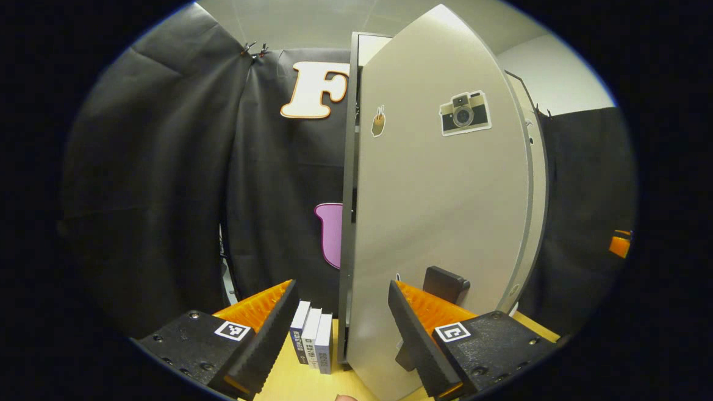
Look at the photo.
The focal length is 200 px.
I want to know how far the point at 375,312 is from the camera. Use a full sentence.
Looking through the camera, the point at 375,312 is about 25.0 cm away.

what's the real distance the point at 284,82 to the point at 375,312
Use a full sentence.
Measured in 3D, the distance from the point at 284,82 to the point at 375,312 is 83.0 cm.

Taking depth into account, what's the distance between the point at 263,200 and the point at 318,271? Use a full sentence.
The vector from the point at 263,200 to the point at 318,271 has a length of 36.7 cm.

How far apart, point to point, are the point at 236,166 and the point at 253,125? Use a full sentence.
A string stretched from the point at 236,166 to the point at 253,125 would measure 17.9 cm.

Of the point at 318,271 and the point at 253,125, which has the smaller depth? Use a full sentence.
Of the point at 318,271 and the point at 253,125, the one in front from the camera's view is the point at 253,125.

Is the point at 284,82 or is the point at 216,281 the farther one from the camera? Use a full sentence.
Comparing how far the point at 284,82 and the point at 216,281 are from the camera, the farther is the point at 284,82.

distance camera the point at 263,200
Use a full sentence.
As far as I can tell, the point at 263,200 is 63.0 cm from the camera.

